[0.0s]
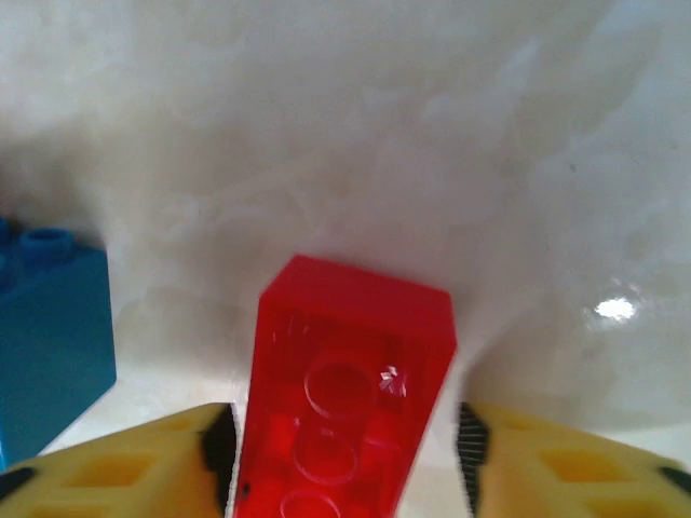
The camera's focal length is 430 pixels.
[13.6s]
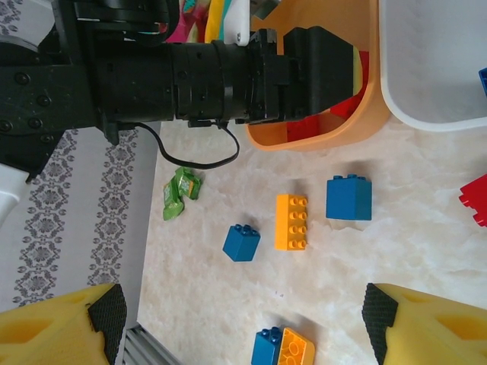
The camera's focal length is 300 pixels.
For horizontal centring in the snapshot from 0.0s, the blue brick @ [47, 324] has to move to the right.
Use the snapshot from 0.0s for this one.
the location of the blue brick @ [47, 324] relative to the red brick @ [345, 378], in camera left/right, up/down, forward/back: 59 mm to the left, 7 mm up and 12 mm forward
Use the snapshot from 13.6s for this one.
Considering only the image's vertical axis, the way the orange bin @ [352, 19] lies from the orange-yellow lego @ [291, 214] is up.
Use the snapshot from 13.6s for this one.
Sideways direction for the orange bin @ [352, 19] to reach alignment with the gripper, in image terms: left.
